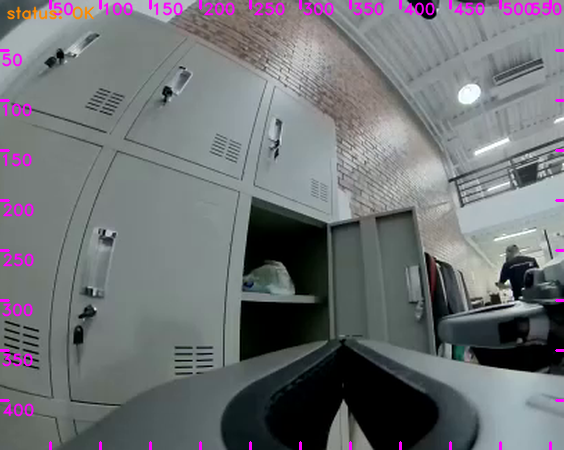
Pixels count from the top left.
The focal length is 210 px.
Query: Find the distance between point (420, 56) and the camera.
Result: About 2.619m.
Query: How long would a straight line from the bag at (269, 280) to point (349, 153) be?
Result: Around 1.450m.
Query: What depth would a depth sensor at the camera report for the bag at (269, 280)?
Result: About 0.532m.
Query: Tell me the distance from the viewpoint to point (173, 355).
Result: The camera is 0.306m from point (173, 355).
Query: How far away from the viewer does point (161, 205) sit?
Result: I'd estimate 0.381m.
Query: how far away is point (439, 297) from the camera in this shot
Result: The depth is 0.799m.
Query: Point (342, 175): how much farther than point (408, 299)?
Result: By about 1.083m.
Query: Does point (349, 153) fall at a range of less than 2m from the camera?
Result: yes
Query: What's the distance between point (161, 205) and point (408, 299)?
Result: It comes to 0.550m.
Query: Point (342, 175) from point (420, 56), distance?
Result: That's roughly 3.427m.
